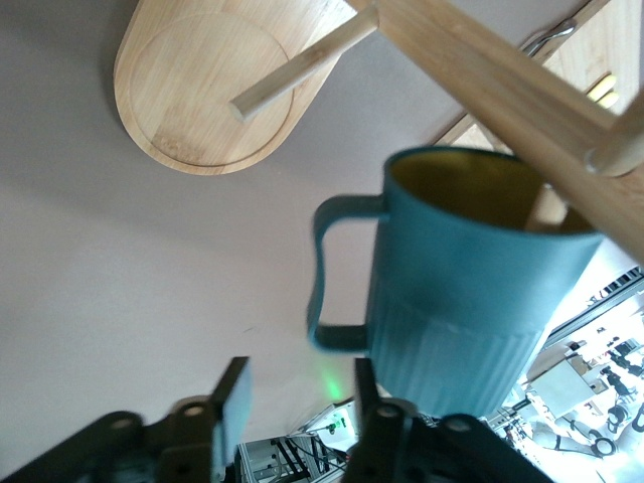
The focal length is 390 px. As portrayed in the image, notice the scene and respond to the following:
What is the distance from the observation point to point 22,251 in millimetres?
326

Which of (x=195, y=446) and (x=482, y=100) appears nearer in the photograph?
(x=195, y=446)

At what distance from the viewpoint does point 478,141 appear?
443 millimetres

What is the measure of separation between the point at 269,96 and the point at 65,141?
0.20m

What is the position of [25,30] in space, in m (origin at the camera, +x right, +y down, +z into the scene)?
(-0.170, -0.122, 0.220)

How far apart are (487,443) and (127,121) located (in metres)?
0.28

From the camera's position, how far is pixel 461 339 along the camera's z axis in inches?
5.40

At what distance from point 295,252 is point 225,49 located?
0.27m

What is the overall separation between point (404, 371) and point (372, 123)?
11.09 inches

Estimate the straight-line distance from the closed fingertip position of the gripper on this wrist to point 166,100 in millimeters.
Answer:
220

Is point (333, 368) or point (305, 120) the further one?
point (333, 368)

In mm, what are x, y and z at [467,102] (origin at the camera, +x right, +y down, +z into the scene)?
(49, -50, 134)

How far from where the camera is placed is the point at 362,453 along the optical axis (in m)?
0.09

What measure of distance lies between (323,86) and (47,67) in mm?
193

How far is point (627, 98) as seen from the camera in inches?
19.70

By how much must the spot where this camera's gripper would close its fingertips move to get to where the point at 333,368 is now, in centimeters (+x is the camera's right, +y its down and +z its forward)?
(2.9, 21.7, 72.2)

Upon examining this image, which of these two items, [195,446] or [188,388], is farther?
[188,388]

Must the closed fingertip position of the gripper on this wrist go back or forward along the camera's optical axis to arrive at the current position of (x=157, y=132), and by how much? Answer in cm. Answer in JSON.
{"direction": "forward", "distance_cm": 12.2}

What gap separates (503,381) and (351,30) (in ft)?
0.51

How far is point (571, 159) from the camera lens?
10.5 centimetres

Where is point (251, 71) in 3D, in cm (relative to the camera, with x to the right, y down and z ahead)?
(-5.4, -12.6, 28.1)

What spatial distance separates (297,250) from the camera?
1.596ft

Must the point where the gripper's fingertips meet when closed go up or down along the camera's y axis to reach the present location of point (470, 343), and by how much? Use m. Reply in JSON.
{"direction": "up", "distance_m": 0.028}

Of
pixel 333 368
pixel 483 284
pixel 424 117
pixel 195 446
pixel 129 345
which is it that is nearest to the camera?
pixel 195 446

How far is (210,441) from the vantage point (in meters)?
0.10

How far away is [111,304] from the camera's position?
16.56 inches

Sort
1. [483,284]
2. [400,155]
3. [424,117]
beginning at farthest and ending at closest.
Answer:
[424,117] > [400,155] > [483,284]
